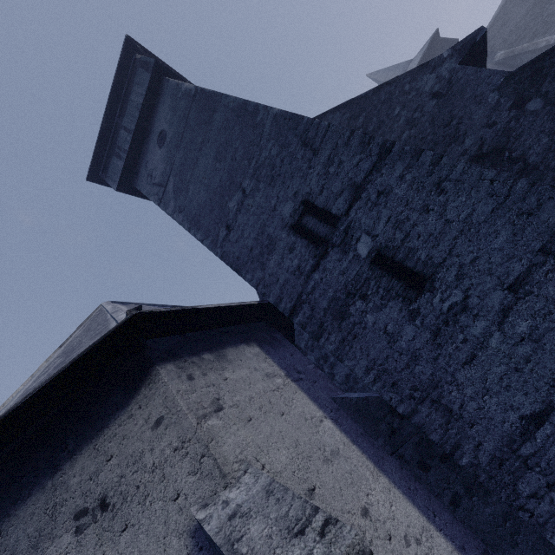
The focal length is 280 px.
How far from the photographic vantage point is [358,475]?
372 cm

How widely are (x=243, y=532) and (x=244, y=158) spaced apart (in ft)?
19.6

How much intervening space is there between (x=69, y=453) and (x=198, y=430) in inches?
64.0

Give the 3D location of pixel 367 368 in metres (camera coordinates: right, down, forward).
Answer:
(1.39, 1.41, 4.31)

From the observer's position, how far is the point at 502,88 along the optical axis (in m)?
5.25

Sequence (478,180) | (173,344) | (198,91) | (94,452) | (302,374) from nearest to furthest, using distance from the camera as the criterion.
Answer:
(94,452)
(478,180)
(173,344)
(302,374)
(198,91)

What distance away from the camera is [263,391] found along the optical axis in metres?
4.31

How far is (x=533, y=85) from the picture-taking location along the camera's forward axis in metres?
4.93

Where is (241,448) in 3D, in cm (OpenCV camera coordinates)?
(-43, 203, 329)

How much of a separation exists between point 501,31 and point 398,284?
77.1ft

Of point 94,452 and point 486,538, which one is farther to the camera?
point 486,538

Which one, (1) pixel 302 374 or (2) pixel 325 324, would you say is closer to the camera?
(2) pixel 325 324

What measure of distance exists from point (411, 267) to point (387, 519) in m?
3.18

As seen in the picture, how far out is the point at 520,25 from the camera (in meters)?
16.0

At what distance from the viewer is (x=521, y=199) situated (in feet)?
10.8

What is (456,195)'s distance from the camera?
3.67 m

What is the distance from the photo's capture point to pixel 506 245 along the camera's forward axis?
335 centimetres

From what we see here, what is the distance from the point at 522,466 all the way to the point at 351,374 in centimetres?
396

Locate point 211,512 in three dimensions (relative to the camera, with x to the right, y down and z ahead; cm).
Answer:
(-64, 226, 267)

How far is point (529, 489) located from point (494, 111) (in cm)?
621

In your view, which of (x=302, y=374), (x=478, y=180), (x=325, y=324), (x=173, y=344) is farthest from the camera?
(x=302, y=374)

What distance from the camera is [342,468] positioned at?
12.1 feet

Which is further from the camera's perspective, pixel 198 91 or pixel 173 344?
pixel 198 91
